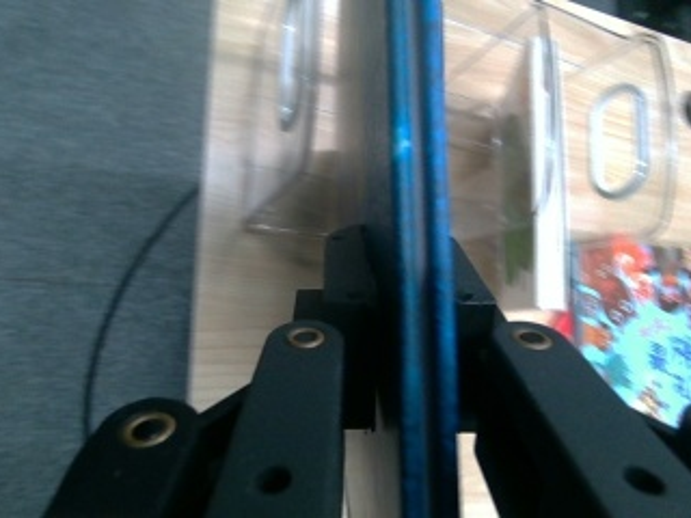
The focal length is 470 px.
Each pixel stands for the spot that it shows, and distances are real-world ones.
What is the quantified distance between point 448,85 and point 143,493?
1.398 feet

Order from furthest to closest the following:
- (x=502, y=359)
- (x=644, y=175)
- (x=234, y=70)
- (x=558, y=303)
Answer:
(x=234, y=70)
(x=644, y=175)
(x=558, y=303)
(x=502, y=359)

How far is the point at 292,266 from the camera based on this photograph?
34.6cm

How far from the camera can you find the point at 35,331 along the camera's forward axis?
831 mm

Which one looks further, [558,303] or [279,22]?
[279,22]

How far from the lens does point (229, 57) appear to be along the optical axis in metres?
0.34

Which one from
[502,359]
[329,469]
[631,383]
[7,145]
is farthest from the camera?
[7,145]

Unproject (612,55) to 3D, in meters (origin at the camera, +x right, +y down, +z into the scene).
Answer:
(0.195, -0.150, 0.343)

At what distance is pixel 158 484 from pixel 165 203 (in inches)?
37.86

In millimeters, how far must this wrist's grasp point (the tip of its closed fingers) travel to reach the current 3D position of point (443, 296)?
42

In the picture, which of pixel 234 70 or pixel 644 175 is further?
pixel 234 70

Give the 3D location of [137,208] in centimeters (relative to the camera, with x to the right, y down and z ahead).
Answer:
(-41.3, -10.1, 91.7)

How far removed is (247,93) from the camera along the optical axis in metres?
0.35

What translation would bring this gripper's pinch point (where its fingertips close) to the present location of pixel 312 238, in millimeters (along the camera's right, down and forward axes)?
(-35, -22, 241)

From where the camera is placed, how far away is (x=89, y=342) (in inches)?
33.90

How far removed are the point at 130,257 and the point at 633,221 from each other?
2.791 feet

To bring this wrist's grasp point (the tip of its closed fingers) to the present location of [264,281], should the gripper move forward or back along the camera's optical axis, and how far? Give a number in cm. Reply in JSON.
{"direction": "forward", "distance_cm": 22.4}

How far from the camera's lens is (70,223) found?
0.87 meters

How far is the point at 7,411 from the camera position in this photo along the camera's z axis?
80.2cm

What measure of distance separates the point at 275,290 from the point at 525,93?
218mm

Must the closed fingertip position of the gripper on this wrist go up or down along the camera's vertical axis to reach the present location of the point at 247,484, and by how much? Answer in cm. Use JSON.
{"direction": "down", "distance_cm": 1.7}

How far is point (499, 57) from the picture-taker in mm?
342

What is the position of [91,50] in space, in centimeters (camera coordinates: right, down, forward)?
(-50.6, -41.6, 91.7)

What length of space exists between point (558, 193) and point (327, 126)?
177mm

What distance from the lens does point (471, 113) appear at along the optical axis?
16.72 inches

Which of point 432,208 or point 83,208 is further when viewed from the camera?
point 83,208

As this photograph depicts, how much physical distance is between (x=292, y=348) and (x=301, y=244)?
0.919 feet
